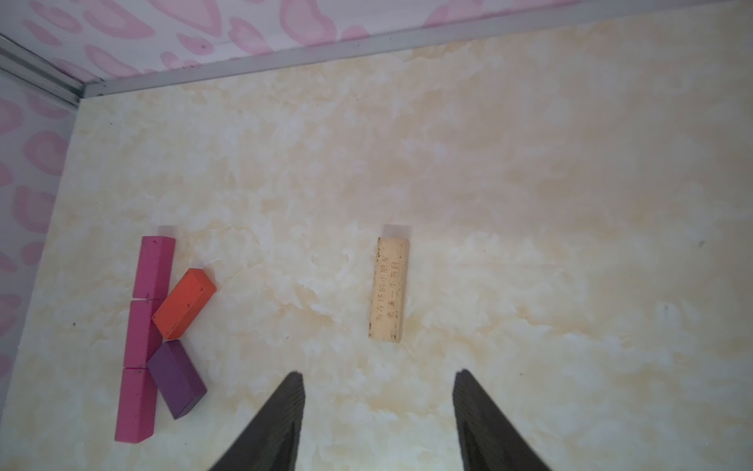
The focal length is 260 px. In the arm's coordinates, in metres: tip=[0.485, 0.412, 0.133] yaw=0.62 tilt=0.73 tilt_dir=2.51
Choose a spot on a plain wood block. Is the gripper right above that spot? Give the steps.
Plain wood block: at (389, 290)
Where the gripper would land: (416, 340)
Offset right in the picture ≈ -0.018 m
Offset up in the picture ≈ 0.036 m
Picture right, in the arm's axes = (cos(yaw), sin(yaw)) = (cos(0.62), sin(0.62)) = (0.814, 0.581)
Picture up, in the arm's axes = (-sin(yaw), cos(yaw)) = (-0.581, 0.814)
Move = offset right × picture right + offset up × picture up = -0.018 × (0.814, 0.581) + 0.036 × (-0.581, 0.814) = (-0.036, 0.019) m
Target = tip + move = (0.485, 0.412) + (-0.036, 0.019) = (0.449, 0.431) m
Distance to move = √((-0.036)² + 0.019²) = 0.041 m
Lined up (within 0.02 m)? 0.041 ≥ 0.02, so no
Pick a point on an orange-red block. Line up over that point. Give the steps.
Orange-red block: at (185, 303)
Where the gripper would land: (416, 340)
Offset right in the picture ≈ -0.218 m
Offset up in the picture ≈ 0.024 m
Picture right, in the arm's axes = (cos(yaw), sin(yaw)) = (cos(0.62), sin(0.62)) = (0.814, 0.581)
Picture up, in the arm's axes = (-sin(yaw), cos(yaw)) = (-0.581, 0.814)
Move = offset right × picture right + offset up × picture up = -0.218 × (0.814, 0.581) + 0.024 × (-0.581, 0.814) = (-0.191, -0.107) m
Target = tip + move = (0.485, 0.412) + (-0.191, -0.107) = (0.294, 0.305) m
Distance to move = √((-0.191)² + (-0.107)²) = 0.219 m
Already lined up (within 0.02 m)? 0.219 ≥ 0.02, so no
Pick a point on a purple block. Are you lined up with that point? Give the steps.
Purple block: at (177, 379)
Where the gripper would land: (416, 340)
Offset right in the picture ≈ -0.219 m
Offset up in the picture ≈ -0.039 m
Picture right, in the arm's axes = (cos(yaw), sin(yaw)) = (cos(0.62), sin(0.62)) = (0.814, 0.581)
Picture up, in the arm's axes = (-sin(yaw), cos(yaw)) = (-0.581, 0.814)
Move = offset right × picture right + offset up × picture up = -0.219 × (0.814, 0.581) + (-0.039) × (-0.581, 0.814) = (-0.156, -0.159) m
Target = tip + move = (0.485, 0.412) + (-0.156, -0.159) = (0.329, 0.253) m
Distance to move = √((-0.156)² + (-0.159)²) = 0.223 m
Lined up (within 0.02 m)? 0.223 ≥ 0.02, so no
